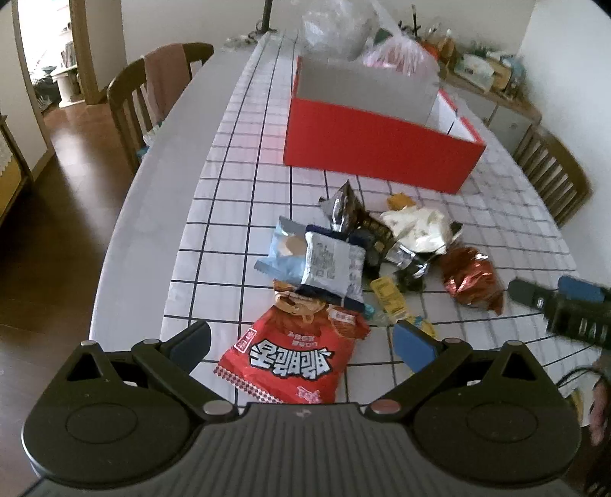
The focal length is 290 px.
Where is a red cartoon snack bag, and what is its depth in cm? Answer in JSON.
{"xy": [293, 356], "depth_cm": 21.3}
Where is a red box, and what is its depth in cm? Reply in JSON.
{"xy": [355, 118], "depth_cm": 31.1}
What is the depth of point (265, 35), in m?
0.76
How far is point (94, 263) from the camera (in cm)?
110.0
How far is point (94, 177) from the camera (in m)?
1.39
